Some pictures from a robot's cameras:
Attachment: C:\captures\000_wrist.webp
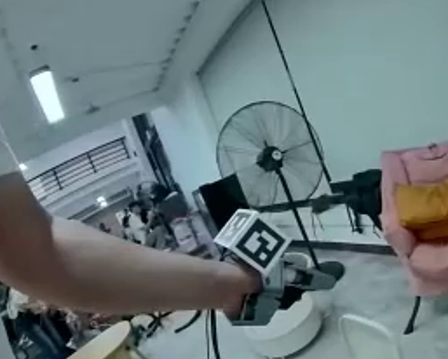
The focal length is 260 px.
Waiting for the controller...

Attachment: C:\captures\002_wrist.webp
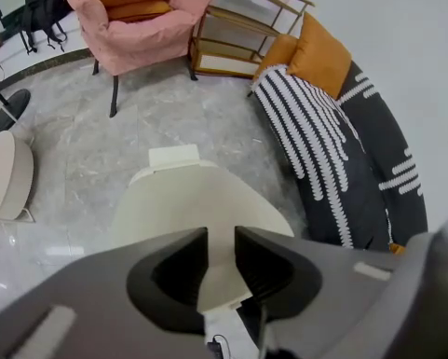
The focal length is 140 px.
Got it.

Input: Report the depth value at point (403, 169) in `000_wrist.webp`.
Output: Approximately 1.25 metres
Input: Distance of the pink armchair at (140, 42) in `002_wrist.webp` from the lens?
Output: Approximately 0.34 metres
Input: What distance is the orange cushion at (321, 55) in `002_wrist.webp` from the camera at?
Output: Approximately 0.49 metres
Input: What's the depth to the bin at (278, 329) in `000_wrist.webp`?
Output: Approximately 1.24 metres
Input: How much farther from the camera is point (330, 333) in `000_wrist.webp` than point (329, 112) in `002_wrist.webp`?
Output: 0.64 metres
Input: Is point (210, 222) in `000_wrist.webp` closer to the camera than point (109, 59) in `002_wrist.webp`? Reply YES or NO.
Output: NO
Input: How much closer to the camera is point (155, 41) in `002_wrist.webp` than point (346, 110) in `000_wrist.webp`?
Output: 1.58 metres
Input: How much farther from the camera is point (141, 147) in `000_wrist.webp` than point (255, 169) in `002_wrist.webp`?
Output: 7.35 metres
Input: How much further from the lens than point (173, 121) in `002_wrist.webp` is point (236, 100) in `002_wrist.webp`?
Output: Approximately 0.21 metres
